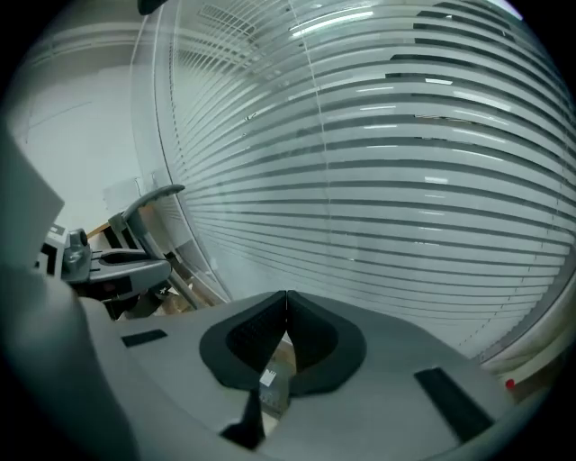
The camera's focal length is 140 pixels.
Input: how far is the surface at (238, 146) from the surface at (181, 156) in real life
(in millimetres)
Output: 271
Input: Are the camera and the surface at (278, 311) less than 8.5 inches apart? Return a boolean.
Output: True
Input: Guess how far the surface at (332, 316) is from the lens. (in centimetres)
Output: 6.8
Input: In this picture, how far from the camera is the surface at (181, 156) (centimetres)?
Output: 31.0
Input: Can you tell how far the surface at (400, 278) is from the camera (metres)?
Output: 0.155
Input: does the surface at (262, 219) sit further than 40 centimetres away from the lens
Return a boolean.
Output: False
